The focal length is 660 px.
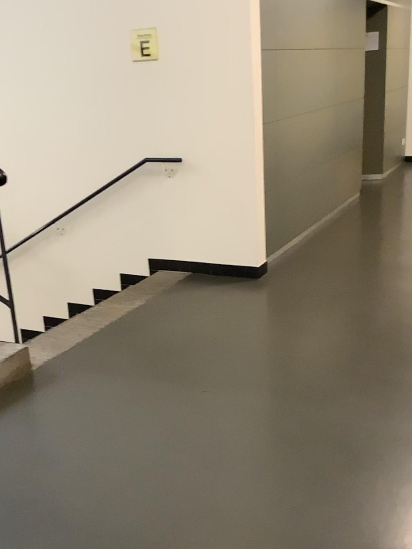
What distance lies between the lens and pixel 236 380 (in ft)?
10.8

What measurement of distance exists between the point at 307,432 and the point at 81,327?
6.07ft

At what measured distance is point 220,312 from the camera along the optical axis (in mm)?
4269

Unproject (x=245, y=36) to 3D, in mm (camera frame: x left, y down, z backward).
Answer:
(-263, -1582, -4458)

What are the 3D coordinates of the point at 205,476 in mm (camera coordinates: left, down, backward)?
(2, 779, -2507)

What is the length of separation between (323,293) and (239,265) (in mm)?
743

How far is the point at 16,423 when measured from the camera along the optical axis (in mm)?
2968

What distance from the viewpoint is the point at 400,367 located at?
10.9ft

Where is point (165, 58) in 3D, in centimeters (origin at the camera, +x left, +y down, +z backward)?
(29, -155, -478)

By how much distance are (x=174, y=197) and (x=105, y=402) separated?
2237 mm

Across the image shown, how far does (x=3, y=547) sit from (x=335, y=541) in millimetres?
1098

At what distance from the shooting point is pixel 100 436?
9.27ft

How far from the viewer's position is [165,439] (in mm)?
2783

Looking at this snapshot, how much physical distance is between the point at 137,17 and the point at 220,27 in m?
0.66

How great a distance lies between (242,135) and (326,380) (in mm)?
2116

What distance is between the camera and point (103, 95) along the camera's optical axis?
5.03 metres

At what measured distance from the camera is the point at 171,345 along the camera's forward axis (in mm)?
3770

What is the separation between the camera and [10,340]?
145 inches
